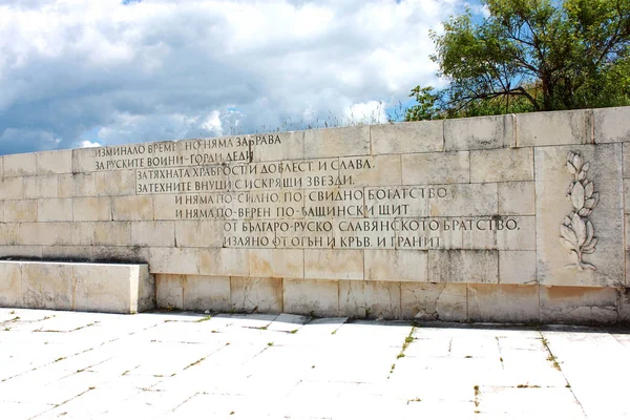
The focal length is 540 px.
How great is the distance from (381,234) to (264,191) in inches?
73.0

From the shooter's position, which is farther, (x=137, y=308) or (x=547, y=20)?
(x=547, y=20)

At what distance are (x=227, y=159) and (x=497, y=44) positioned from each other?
1290cm

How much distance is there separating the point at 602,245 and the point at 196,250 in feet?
18.1

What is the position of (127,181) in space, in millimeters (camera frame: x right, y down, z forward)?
(-3043, -469, 8750)

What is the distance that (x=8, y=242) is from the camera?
9789mm

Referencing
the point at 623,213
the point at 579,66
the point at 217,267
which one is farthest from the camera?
the point at 579,66

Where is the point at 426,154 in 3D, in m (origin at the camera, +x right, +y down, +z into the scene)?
(1.46, -0.72, 7.04)

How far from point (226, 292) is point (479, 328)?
3.70 metres

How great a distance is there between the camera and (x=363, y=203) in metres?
7.34

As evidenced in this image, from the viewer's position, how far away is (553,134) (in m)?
6.55

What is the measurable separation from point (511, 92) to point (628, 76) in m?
3.60

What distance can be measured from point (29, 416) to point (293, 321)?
3.62 metres

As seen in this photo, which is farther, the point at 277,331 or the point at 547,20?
the point at 547,20

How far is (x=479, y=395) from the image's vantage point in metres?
4.48

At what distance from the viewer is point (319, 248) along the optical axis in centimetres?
752

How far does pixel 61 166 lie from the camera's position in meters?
9.24

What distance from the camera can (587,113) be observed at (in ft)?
21.2

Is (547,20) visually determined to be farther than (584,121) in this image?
Yes

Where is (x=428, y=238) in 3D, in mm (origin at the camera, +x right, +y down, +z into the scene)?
(1485, 376, 7023)

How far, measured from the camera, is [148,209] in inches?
338

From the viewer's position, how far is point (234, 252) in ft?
26.2

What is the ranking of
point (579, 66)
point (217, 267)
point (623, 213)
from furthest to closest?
1. point (579, 66)
2. point (217, 267)
3. point (623, 213)
